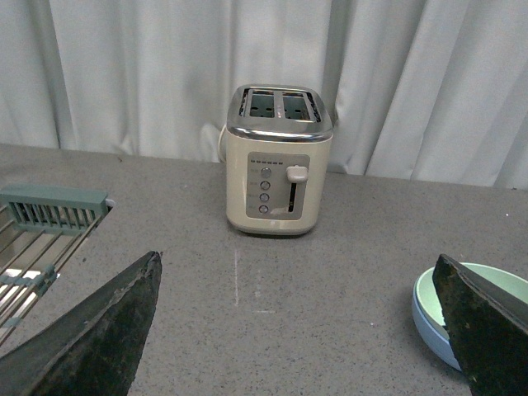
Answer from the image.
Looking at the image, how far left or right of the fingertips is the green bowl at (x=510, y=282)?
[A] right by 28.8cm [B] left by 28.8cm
[A]

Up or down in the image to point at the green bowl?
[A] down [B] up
[A]

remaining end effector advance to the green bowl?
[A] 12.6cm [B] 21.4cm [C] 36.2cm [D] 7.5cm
[B]

